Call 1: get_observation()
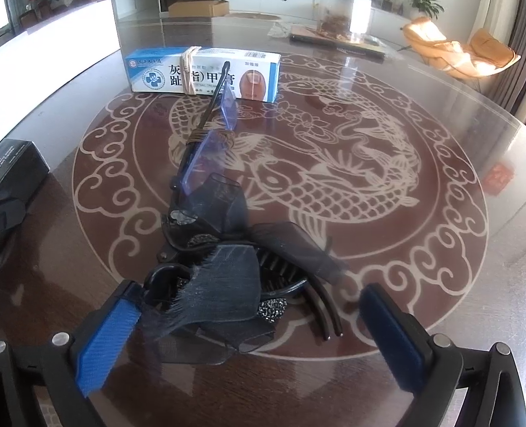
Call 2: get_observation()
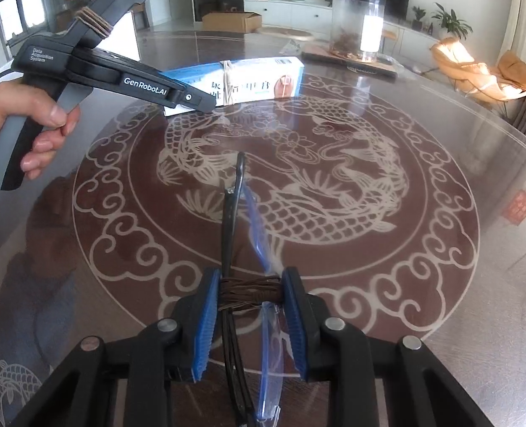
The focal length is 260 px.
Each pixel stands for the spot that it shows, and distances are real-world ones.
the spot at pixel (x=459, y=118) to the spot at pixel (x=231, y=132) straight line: 32.7 cm.
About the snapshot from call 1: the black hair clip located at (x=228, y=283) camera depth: 9.2 cm.
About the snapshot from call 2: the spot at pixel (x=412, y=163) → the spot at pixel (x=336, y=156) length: 7.4 cm.
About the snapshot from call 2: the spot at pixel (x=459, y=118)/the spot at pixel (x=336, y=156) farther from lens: The spot at pixel (x=459, y=118).
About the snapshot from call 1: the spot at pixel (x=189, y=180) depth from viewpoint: 12.0 cm.
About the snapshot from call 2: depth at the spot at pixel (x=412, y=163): 19.7 cm.
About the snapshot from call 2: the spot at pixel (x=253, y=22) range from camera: 226.8 cm.
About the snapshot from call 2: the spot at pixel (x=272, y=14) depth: 228.4 cm.
